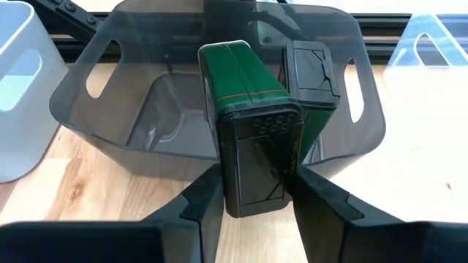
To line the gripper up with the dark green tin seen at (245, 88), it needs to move 7 millimeters left.
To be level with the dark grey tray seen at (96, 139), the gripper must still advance 36 millimeters.
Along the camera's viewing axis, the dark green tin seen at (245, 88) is 85 millimeters out.
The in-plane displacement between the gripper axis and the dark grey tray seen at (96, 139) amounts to 95 millimeters left and 2 millimeters up.
